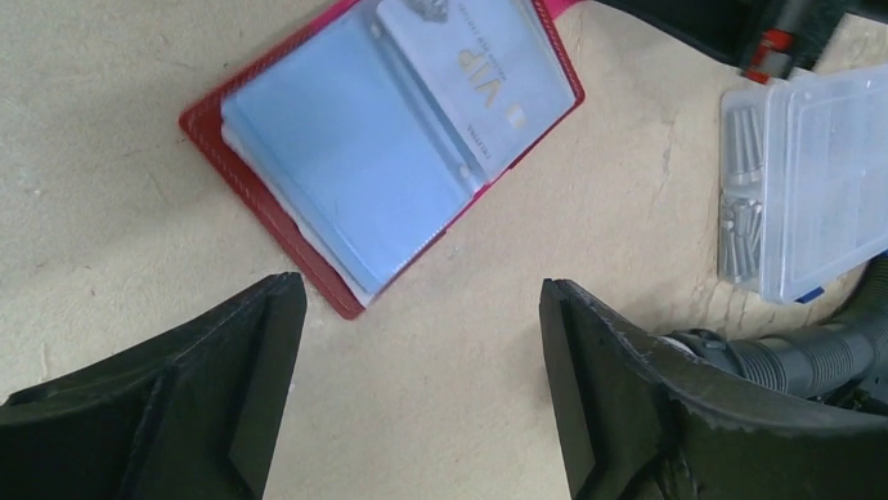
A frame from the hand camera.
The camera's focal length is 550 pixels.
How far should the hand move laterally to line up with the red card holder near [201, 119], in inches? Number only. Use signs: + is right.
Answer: -3.1
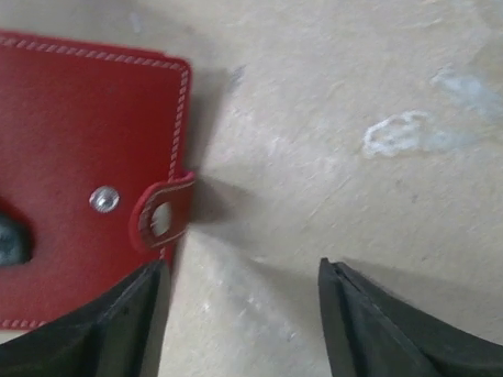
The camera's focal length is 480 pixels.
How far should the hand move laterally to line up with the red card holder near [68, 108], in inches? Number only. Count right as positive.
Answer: -2.3
